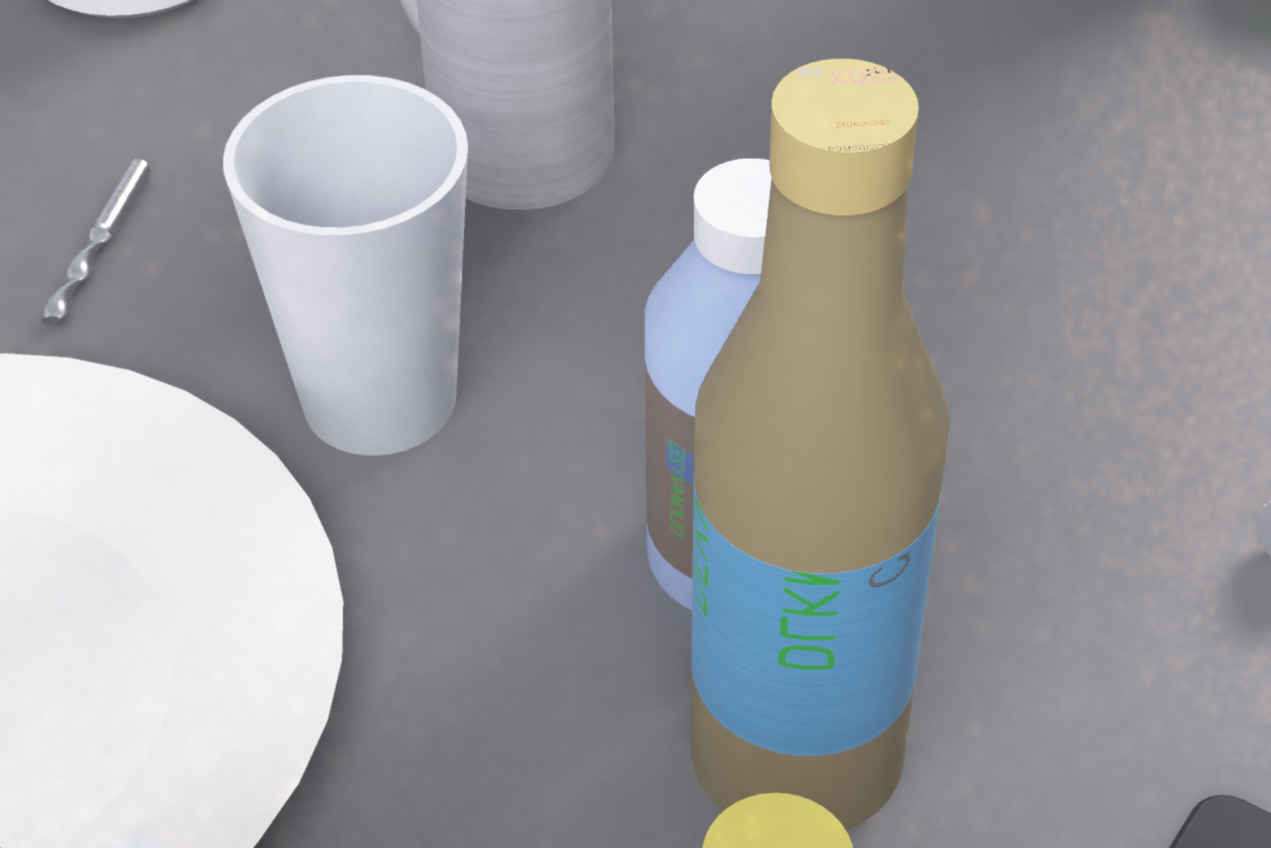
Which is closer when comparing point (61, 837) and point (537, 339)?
point (61, 837)

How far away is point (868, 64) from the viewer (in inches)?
18.49

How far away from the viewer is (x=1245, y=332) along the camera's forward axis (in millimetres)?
740

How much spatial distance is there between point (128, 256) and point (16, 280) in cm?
3.8

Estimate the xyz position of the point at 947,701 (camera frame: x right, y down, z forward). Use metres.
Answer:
(0.089, 0.079, 0.641)

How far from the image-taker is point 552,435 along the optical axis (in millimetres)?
712

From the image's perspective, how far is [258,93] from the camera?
2.719 ft

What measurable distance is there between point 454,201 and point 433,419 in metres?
0.09

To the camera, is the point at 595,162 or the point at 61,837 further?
the point at 595,162

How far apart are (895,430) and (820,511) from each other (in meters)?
0.03

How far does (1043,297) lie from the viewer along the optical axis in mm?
752

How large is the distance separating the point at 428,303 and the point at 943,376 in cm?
17.5

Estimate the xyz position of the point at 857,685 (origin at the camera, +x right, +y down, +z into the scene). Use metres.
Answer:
(0.056, 0.065, 0.562)

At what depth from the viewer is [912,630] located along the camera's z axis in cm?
56.3

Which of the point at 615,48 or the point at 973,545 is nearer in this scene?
the point at 973,545

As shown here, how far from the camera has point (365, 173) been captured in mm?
691

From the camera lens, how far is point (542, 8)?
723 millimetres

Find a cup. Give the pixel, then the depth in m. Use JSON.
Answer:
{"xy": [361, 281], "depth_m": 0.640}
